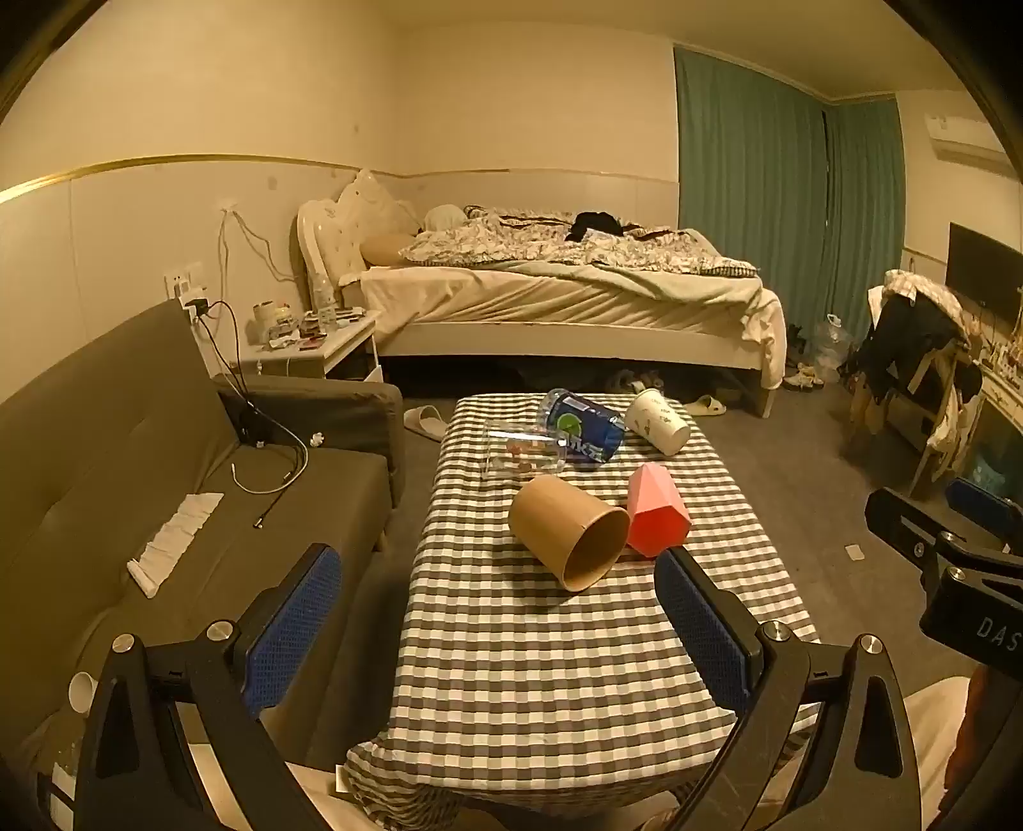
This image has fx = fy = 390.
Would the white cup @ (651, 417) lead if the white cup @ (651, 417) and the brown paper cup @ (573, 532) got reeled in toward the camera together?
no

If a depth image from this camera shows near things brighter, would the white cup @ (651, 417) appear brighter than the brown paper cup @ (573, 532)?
no

